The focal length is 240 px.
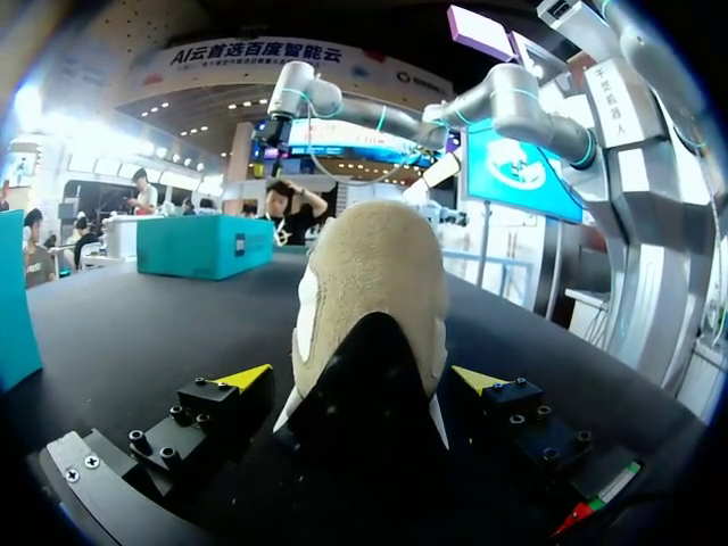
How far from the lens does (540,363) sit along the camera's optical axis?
0.195 metres

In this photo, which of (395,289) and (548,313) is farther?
(548,313)

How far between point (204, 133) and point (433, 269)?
27.288 feet

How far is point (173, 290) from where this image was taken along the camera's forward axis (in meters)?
0.337

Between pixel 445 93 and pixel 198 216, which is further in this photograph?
pixel 445 93

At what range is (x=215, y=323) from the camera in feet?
0.800

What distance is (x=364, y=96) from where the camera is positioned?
5.508 metres

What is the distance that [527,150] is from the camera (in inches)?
49.79

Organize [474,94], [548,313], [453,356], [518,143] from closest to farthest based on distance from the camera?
[453,356], [474,94], [518,143], [548,313]

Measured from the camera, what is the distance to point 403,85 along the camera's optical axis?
17.578 ft

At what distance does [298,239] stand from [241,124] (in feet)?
21.623

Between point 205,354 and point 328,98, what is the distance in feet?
2.395

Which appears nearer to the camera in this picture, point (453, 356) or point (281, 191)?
point (453, 356)

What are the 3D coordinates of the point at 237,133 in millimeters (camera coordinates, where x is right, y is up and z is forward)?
(-3775, 4383, 5601)

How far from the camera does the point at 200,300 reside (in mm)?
310

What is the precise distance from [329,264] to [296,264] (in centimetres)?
70.4

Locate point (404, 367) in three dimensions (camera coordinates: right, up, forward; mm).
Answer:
(14, -30, 76)

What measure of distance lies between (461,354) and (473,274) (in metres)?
4.179

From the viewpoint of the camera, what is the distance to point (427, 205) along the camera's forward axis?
2.973 metres

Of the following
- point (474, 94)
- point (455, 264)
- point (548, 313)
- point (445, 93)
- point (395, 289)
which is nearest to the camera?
point (395, 289)

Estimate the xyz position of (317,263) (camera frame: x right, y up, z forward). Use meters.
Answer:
(-0.018, 0.006, 0.096)

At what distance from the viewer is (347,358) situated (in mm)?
77

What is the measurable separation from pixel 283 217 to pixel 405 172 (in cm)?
605.7
